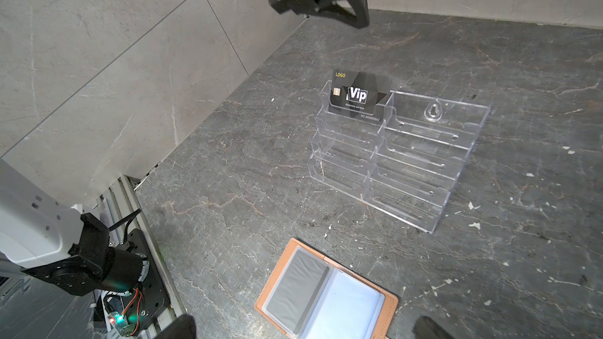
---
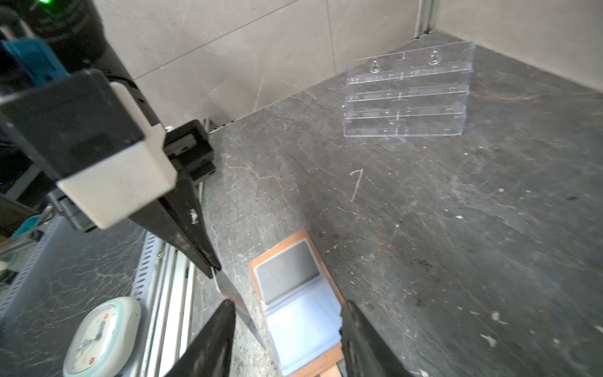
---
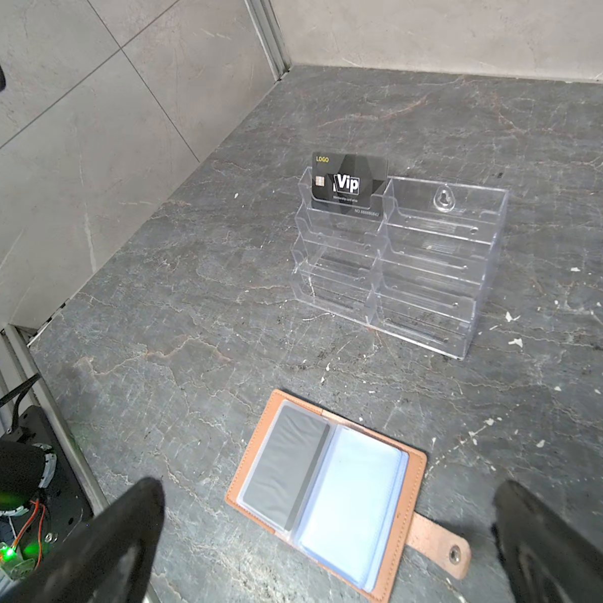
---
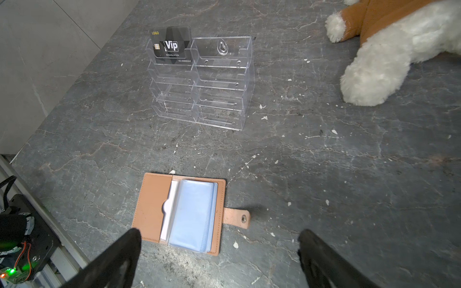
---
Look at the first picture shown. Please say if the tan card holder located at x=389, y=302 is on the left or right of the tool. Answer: right
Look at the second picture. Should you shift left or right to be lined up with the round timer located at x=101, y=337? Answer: left
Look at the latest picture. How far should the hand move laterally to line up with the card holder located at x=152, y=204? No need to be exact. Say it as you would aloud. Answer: left by twelve centimetres
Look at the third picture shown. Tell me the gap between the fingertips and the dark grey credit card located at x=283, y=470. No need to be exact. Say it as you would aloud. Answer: twenty-three centimetres
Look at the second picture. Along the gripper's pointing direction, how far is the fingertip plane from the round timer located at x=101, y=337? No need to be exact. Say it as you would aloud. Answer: thirteen centimetres
